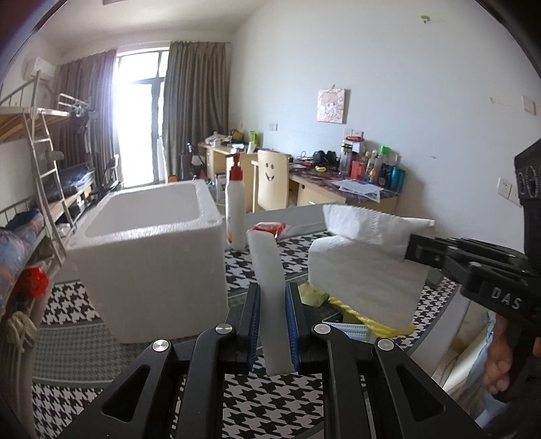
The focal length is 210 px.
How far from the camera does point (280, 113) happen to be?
6.570 feet

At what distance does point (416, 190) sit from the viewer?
40.04 inches

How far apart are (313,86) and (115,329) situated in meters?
2.02

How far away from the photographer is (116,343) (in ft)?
0.66

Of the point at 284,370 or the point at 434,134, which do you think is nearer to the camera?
the point at 284,370

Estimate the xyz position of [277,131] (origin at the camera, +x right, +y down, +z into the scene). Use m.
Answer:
(0.060, -1.157, 2.129)

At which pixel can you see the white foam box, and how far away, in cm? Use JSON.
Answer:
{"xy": [152, 257], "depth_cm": 17.1}

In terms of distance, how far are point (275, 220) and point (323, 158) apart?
0.99 m

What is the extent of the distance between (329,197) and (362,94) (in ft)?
3.05

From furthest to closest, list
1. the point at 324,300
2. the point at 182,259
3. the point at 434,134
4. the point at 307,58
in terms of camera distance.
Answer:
1. the point at 307,58
2. the point at 434,134
3. the point at 324,300
4. the point at 182,259

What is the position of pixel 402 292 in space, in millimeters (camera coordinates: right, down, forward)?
(106, 46, 141)

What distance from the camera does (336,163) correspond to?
137.6 centimetres

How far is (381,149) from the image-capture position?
1119 mm

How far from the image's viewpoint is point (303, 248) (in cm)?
46.6

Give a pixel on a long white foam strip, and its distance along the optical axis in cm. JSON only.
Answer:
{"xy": [269, 270], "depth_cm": 13.5}

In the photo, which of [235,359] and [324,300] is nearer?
[235,359]

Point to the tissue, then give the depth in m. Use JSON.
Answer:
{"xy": [365, 263], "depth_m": 0.155}

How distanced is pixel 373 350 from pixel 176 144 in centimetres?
375.5

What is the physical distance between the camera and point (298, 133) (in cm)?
183.9

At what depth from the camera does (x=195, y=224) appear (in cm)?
18.7
